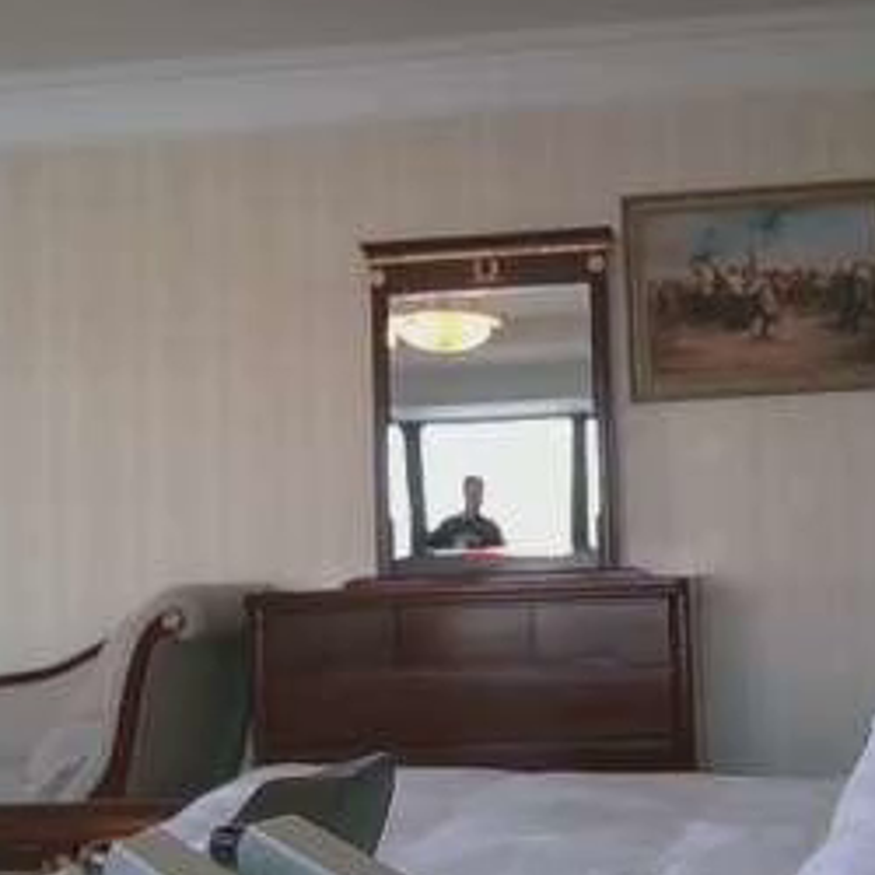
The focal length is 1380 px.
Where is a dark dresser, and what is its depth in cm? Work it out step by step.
Location: (516, 666)
Edge pixels: (253, 670), (694, 670)
Apparent size = 694 - 253 = 441 px
Real size: about 112.6 cm
Depth = focal length * real size / apparent size = 1380 * 112.6 / 441 = 352.4 cm
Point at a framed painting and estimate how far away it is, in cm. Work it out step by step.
Location: (764, 292)
Edge pixels: (759, 190), (770, 393)
Apparent size = sqrt((770 - 759)^2 + (393 - 190)^2) = 203 px
Real size: about 57.9 cm
Depth = focal length * real size / apparent size = 1380 * 57.9 / 203 = 393.6 cm
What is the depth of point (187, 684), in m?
3.473
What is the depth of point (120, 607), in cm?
404.4
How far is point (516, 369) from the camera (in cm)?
393.9
